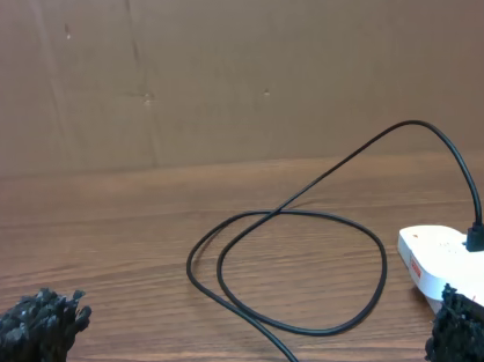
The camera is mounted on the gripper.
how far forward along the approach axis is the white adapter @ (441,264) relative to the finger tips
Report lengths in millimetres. It's 168 mm.
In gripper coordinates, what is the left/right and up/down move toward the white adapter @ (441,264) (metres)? You'd move 0.145 m to the right and 0.116 m down.
